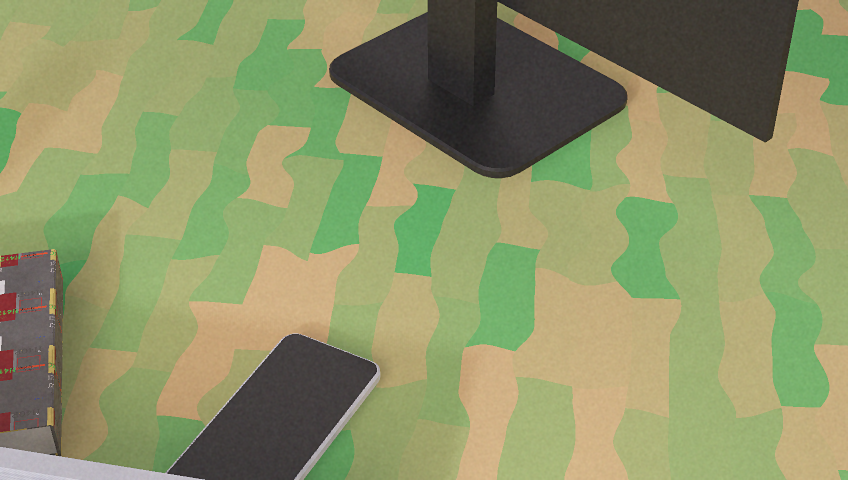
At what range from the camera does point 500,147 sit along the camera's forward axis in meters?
1.11

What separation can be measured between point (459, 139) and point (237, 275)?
223 millimetres

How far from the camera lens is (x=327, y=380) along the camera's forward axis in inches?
36.14

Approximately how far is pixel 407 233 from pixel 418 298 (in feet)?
0.24

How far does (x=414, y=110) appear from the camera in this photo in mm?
1149

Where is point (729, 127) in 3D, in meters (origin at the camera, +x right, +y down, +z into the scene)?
(0.252, -0.093, 1.145)

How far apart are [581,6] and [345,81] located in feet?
0.78

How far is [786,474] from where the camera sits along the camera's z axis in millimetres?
865

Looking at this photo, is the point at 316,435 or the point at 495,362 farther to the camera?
the point at 495,362

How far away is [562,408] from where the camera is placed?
2.981 feet

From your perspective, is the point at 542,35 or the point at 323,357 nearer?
the point at 323,357

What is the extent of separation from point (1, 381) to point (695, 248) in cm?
49.9

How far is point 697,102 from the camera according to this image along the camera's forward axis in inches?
39.20

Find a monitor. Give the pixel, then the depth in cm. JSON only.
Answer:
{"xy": [557, 87], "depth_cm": 117.3}

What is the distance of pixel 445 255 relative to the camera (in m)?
1.02

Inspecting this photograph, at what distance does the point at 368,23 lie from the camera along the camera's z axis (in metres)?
1.27

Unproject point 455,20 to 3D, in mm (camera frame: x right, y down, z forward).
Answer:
(25, -177, 1119)

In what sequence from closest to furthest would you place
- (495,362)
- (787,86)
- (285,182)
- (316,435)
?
(316,435) < (495,362) < (285,182) < (787,86)
